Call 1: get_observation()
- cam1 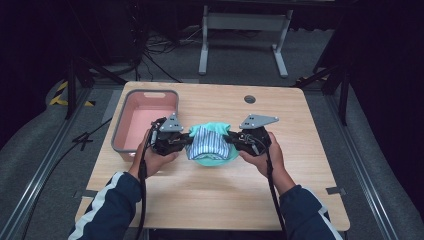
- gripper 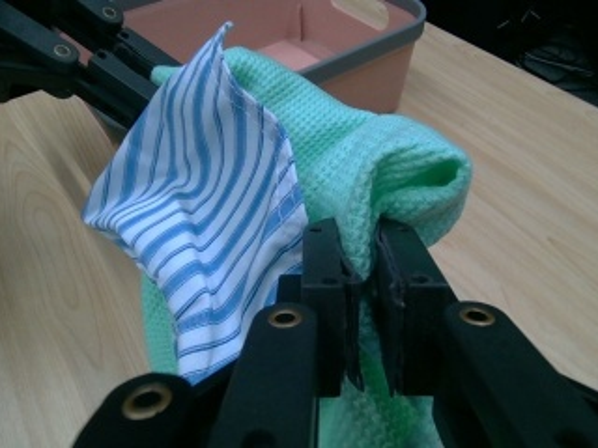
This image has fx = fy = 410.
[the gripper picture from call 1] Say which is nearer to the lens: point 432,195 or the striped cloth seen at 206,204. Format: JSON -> {"answer": "point 432,195"}
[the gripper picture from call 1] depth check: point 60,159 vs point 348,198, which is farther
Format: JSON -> {"answer": "point 60,159"}
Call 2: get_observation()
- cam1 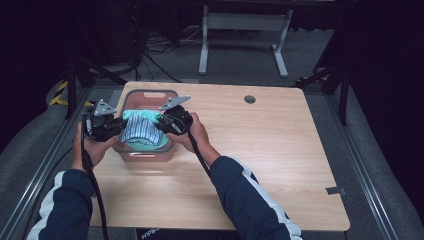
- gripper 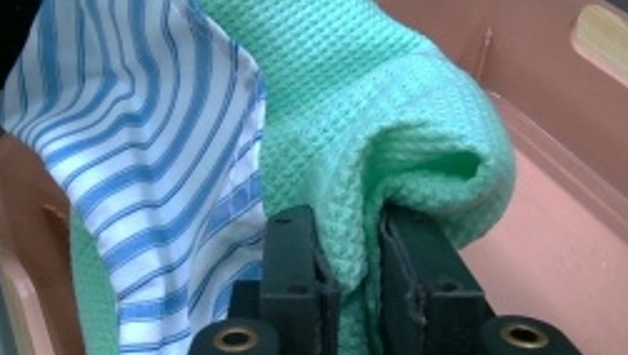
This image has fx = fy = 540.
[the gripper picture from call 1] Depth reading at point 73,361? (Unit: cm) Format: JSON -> {"answer_cm": 24}
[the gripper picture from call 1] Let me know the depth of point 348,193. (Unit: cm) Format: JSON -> {"answer_cm": 10}
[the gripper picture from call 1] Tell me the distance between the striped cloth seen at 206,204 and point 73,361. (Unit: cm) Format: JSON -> {"answer_cm": 17}
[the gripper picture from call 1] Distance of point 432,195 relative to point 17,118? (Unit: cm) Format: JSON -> {"answer_cm": 43}
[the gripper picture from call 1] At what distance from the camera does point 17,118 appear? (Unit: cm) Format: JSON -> {"answer_cm": 40}
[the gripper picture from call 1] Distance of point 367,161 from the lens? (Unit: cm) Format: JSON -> {"answer_cm": 10}
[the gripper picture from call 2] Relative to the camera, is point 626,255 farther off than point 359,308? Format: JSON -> {"answer": true}
